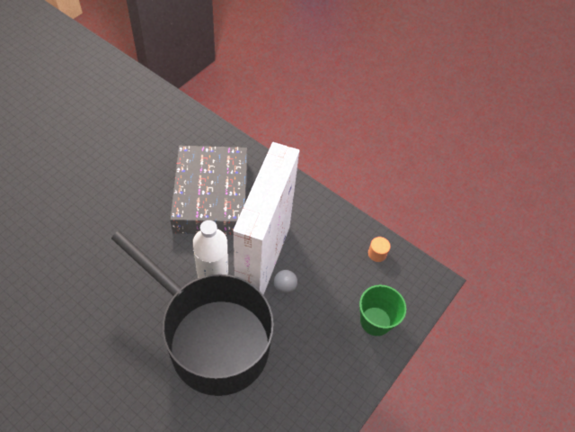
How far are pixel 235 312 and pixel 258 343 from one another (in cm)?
7.9

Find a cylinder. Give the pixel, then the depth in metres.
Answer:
(378, 249), 1.266 metres

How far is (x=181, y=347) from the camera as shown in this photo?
1.155 metres

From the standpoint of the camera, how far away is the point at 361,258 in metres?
1.295

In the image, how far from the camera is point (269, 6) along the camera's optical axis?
2.782m

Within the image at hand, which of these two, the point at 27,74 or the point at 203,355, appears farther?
the point at 27,74

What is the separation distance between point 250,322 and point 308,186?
0.367 m

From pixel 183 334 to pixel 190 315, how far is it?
42mm

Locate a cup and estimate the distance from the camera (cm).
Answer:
[381,310], 122.7 cm

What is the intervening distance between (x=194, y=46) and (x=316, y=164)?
0.691m

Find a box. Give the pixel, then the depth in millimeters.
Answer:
(266, 218), 1013 millimeters

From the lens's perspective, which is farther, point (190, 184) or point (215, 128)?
point (215, 128)

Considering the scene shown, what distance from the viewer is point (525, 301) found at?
2.025m

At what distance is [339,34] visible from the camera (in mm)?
2704

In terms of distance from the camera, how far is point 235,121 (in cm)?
238.0

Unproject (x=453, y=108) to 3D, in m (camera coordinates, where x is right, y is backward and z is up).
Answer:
(0.691, -2.495, 0.448)

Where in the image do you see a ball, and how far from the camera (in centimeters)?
(286,282), 120.1 centimeters

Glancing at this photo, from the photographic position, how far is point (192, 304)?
117.8 centimetres

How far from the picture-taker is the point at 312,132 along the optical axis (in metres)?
2.374

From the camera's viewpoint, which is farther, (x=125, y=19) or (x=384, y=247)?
(x=125, y=19)

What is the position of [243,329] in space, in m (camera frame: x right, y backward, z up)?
(-0.089, -1.184, -0.227)
